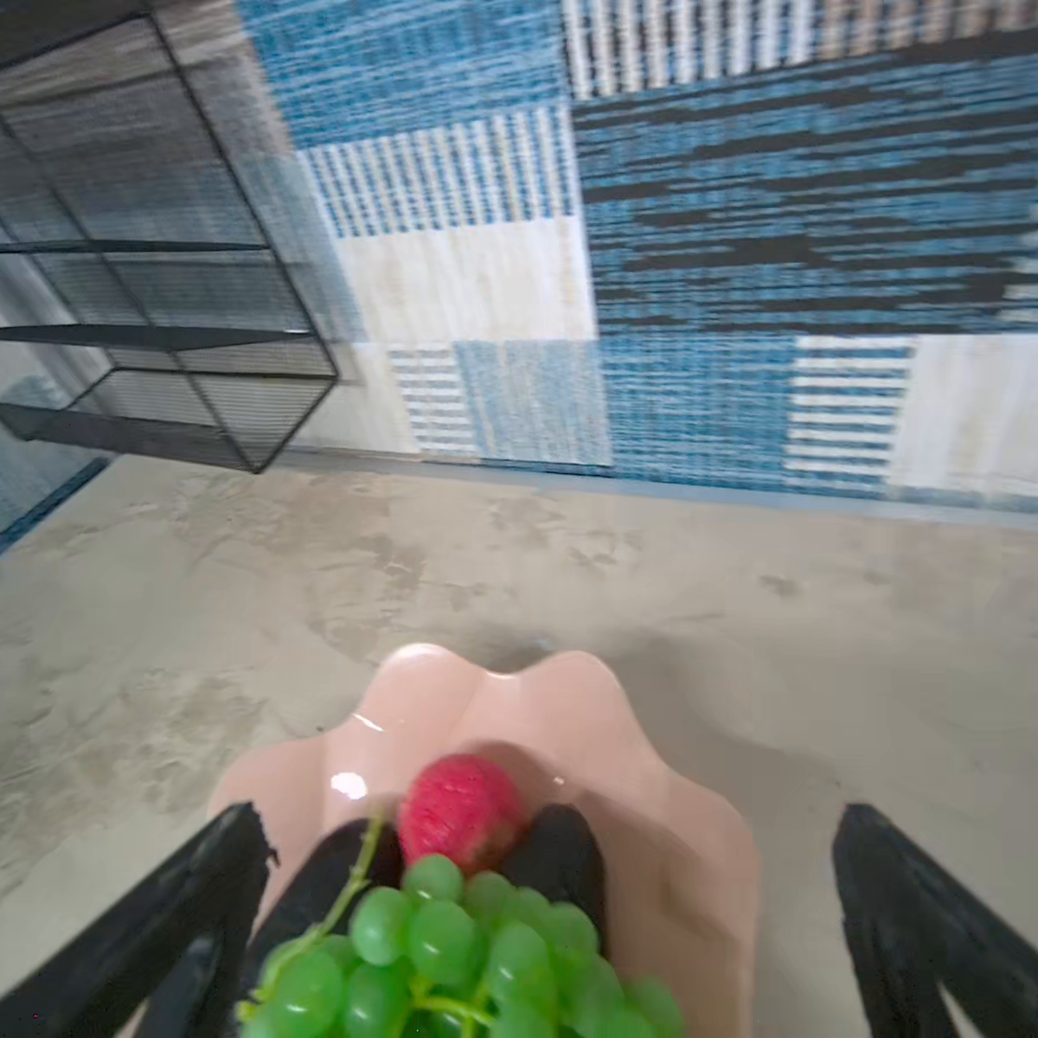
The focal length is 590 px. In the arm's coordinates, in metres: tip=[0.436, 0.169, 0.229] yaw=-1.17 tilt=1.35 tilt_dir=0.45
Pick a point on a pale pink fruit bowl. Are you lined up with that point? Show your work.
Pale pink fruit bowl: at (544, 719)
Where the gripper would land, going straight down: below the picture
Offset right in the picture ≈ -0.031 m
Offset up in the picture ≈ 0.123 m
Picture right, in the arm's axes = (cos(yaw), sin(yaw)) = (cos(-1.17), sin(-1.17)) = (0.390, -0.921)
Picture up, in the arm's axes = (-sin(yaw), cos(yaw)) = (0.921, 0.390)
Move = offset right × picture right + offset up × picture up = -0.031 × (0.390, -0.921) + 0.123 × (0.921, 0.390) = (0.101, 0.077) m
Goal = tip + move = (0.436, 0.169) + (0.101, 0.077) = (0.537, 0.246) m
Length of the move = √(0.101² + 0.077²) = 0.127 m
Lined up (within 0.02 m)? 0.127 ≥ 0.02, so no
